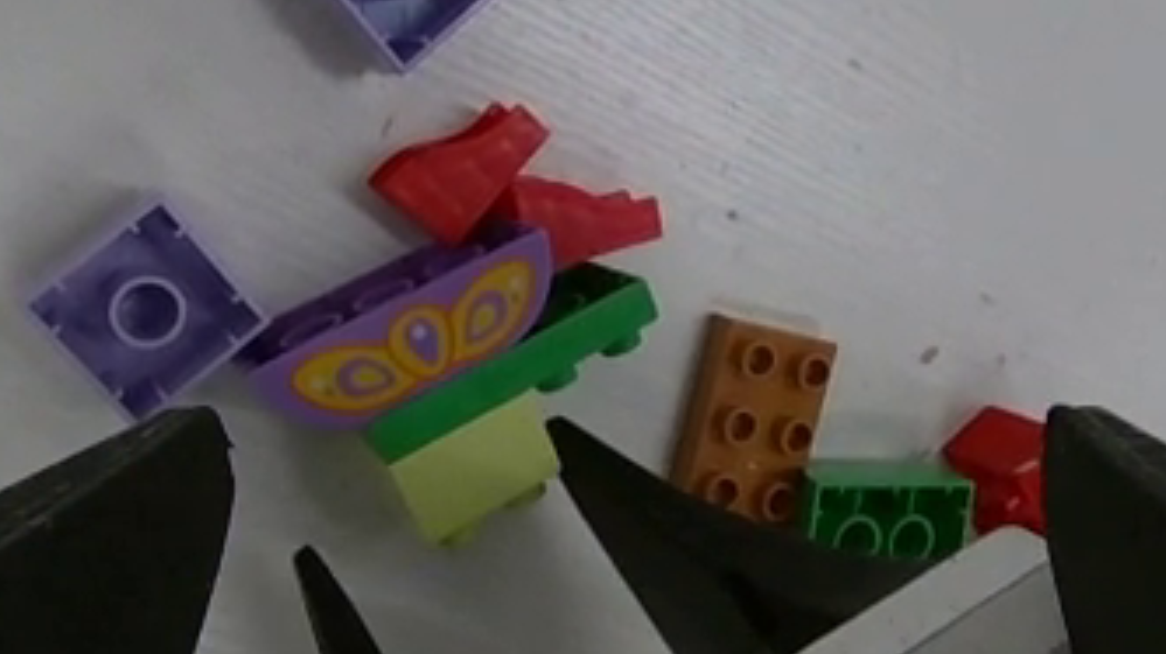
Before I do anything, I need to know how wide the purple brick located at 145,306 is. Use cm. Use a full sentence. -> The real width of the purple brick located at 145,306 is roughly 3 centimetres.
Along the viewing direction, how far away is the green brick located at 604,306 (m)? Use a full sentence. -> The distance between the lens and the green brick located at 604,306 is 0.28 metres.
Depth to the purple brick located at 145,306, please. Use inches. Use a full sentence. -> The purple brick located at 145,306 has a depth from the camera of 10 inches.
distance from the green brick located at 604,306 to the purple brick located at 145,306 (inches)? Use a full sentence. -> The distance from the green brick located at 604,306 to the purple brick located at 145,306 is 3 inches.
